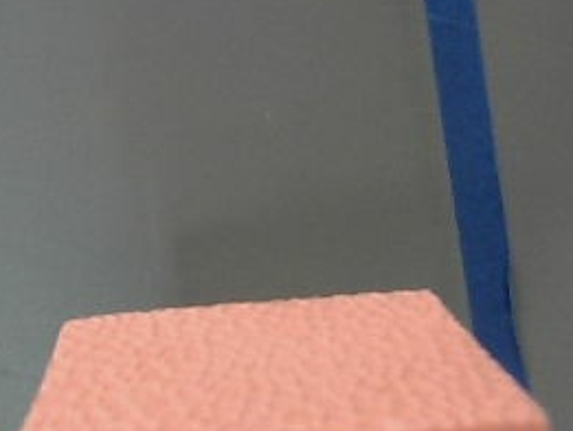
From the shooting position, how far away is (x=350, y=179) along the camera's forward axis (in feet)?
0.694

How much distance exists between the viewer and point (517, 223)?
214 mm

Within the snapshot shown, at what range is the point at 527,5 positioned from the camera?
211 millimetres

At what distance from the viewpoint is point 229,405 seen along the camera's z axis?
128mm

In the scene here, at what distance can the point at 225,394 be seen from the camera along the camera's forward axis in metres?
0.132

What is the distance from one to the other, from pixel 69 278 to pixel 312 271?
51 millimetres

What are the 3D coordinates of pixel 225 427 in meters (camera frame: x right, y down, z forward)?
(-0.007, 0.026, 0.122)

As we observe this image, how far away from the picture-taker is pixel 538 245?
215mm

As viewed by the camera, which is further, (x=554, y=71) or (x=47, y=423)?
(x=554, y=71)

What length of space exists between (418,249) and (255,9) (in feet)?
0.194

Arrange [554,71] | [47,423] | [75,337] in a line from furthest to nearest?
[554,71], [75,337], [47,423]

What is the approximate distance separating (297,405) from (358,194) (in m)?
0.090

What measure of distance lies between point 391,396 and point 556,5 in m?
0.113

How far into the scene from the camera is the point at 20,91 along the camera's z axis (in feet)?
0.677

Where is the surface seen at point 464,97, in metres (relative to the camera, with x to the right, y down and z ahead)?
(0.036, -0.024, 0.212)

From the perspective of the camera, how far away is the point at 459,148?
212 mm

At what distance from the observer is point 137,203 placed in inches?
8.24

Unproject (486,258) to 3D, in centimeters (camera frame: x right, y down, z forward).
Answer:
(4.1, 0.9, 21.4)

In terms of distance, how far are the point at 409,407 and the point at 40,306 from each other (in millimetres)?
108

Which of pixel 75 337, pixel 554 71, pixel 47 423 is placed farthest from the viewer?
pixel 554 71

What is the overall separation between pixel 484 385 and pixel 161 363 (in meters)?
0.044
